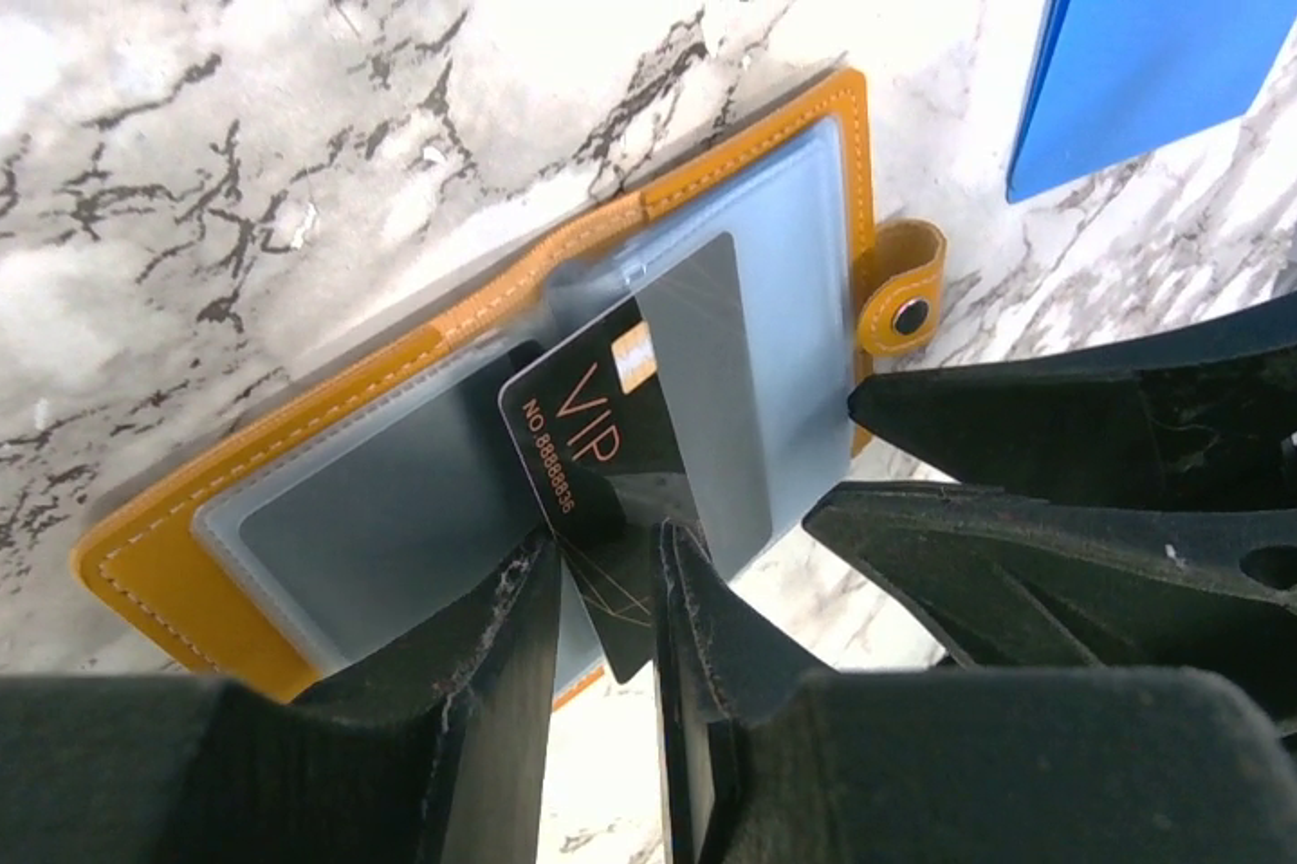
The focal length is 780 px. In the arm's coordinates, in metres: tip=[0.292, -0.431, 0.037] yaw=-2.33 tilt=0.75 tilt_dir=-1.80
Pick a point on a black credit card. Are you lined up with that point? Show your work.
Black credit card: at (585, 404)
Where the gripper would land if it went straight down: (609, 540)
Gap right in the picture ≈ -0.004 m
Gap up in the picture ≈ 0.031 m
Picture right, in the arm's axes = (cos(yaw), sin(yaw)) = (cos(-2.33), sin(-2.33)) = (-0.688, -0.725)
Picture up, in the arm's axes = (-sin(yaw), cos(yaw)) = (0.725, -0.688)
Move = gap right * picture right + gap up * picture up = -0.004 * (-0.688, -0.725) + 0.031 * (0.725, -0.688) = (0.025, -0.018) m
New position = tip + move = (0.292, -0.431) + (0.025, -0.018) = (0.317, -0.449) m
Length of the move = sqrt(0.025^2 + (-0.018)^2) = 0.031 m
Lined up (within 0.02 m)? 0.031 >= 0.02, so no
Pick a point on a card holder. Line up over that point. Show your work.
Card holder: at (143, 563)
Where the gripper would land if it went straight down: (609, 540)
Gap right in the picture ≈ -0.071 m
Gap up in the picture ≈ 0.021 m, ignoring height (the point only appears below the landing spot because of the viewpoint)
Picture right, in the arm's axes = (cos(yaw), sin(yaw)) = (cos(-2.33), sin(-2.33)) = (-0.688, -0.725)
Picture up, in the arm's axes = (-sin(yaw), cos(yaw)) = (0.725, -0.688)
Move = gap right * picture right + gap up * picture up = -0.071 * (-0.688, -0.725) + 0.021 * (0.725, -0.688) = (0.064, 0.037) m
New position = tip + move = (0.292, -0.431) + (0.064, 0.037) = (0.356, -0.394) m
Length of the move = sqrt(0.064^2 + 0.037^2) = 0.074 m
Lined up to begin with (within 0.02 m)? 0.074 >= 0.02, so no
